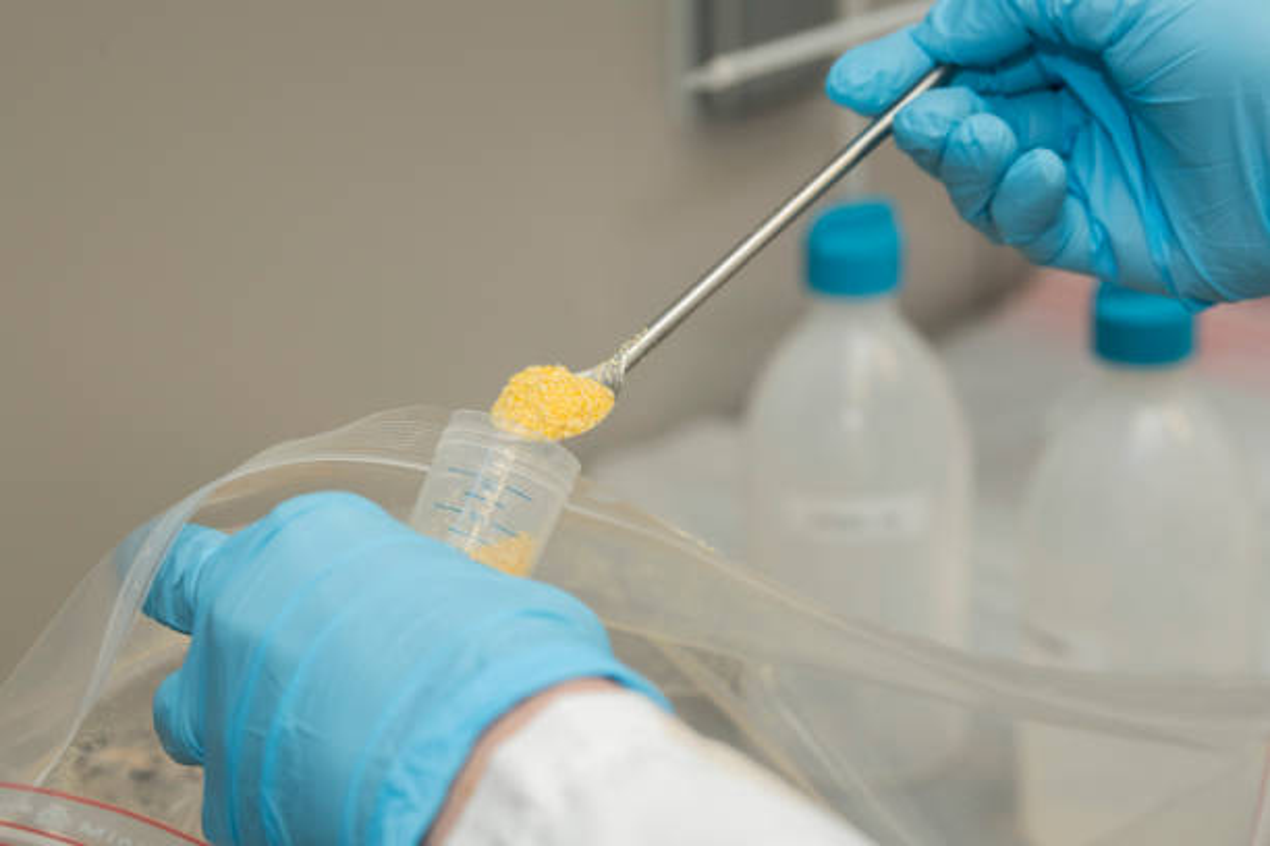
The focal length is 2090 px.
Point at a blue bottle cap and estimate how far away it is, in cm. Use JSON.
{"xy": [853, 251], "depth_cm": 73.1}
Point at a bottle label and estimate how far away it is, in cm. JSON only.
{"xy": [858, 517], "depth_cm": 74.5}
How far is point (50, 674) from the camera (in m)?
0.536
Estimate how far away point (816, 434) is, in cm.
77.0
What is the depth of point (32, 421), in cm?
66.3
